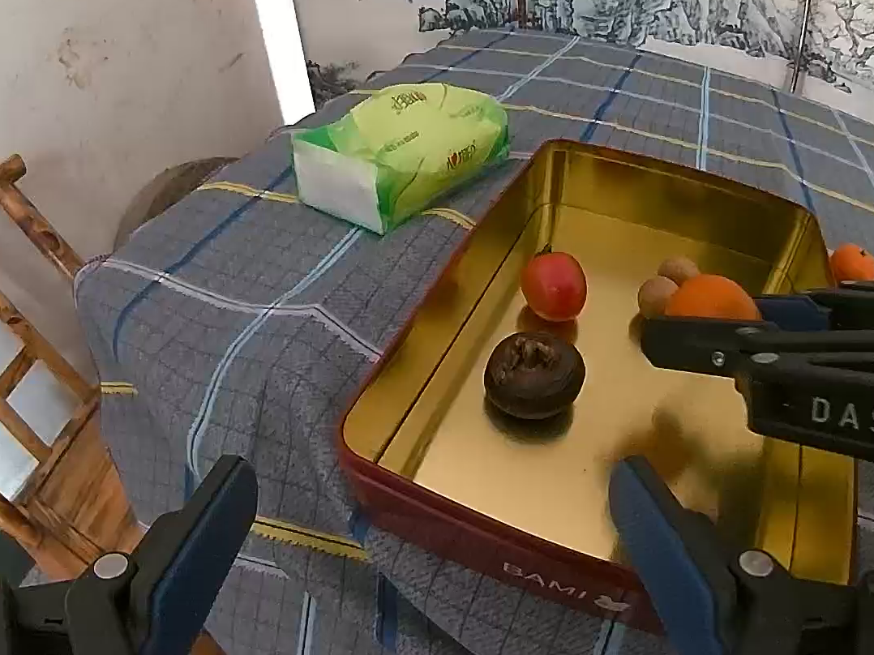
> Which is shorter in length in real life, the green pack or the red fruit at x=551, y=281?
The red fruit
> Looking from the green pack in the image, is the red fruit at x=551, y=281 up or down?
Down
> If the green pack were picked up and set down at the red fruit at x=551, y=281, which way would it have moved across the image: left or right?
Right
